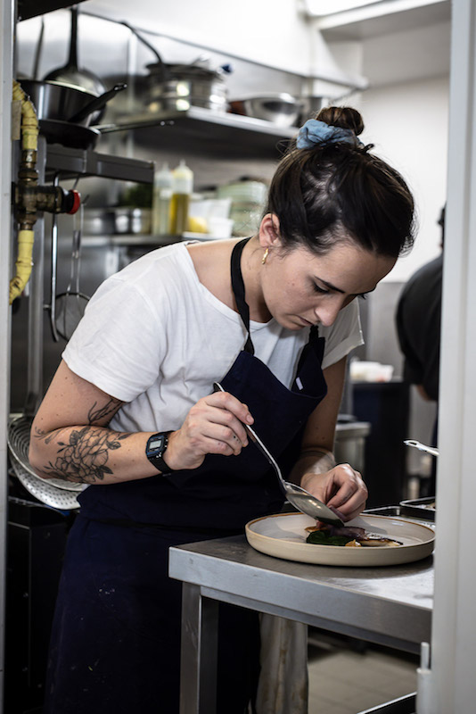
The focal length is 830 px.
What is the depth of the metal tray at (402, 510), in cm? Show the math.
Edges: (365, 511), (435, 511)
True span: about 13.1 cm
Span in pixels = 435 - 365 = 70 px
Depth = focal length * true span / span in pixels = 830 * 13.1 / 70 = 155.3 cm
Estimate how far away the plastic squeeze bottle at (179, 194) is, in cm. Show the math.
Edges: (183, 160), (178, 235)
True span: about 30.6 cm
Span in pixels = sqrt((183 - 178)^2 + (235 - 160)^2) = 75 px
Depth = focal length * true span / span in pixels = 830 * 30.6 / 75 = 338.6 cm
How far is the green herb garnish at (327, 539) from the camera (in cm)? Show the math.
Edges: (307, 536), (355, 539)
True span: about 7.0 cm
Span in pixels = sqrt((355 - 307)^2 + (539 - 536)^2) = 48 px
Depth = focal length * true span / span in pixels = 830 * 7.0 / 48 = 121.0 cm
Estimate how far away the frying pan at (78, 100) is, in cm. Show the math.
Edges: (19, 83), (125, 88)
True span: about 27.5 cm
Span in pixels = sqrt((125 - 19)^2 + (88 - 83)^2) = 106 px
Depth = focal length * true span / span in pixels = 830 * 27.5 / 106 = 215.3 cm
